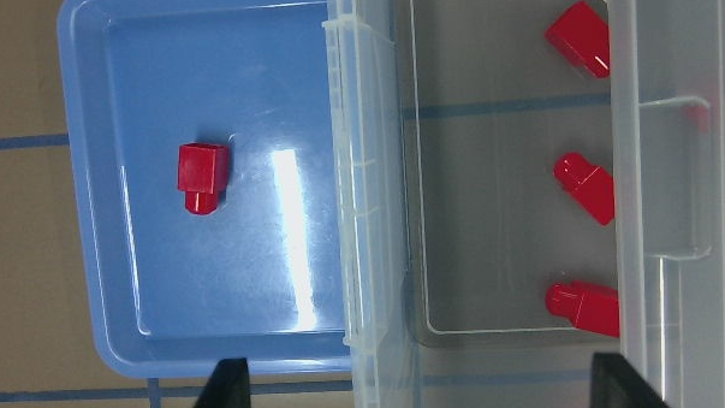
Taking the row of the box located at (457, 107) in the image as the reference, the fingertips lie below it.
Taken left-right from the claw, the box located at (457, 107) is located 57 millimetres to the right.
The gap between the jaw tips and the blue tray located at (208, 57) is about 382 millimetres.
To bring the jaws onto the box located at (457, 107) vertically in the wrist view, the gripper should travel 74 millimetres up.
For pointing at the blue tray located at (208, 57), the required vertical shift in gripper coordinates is up.
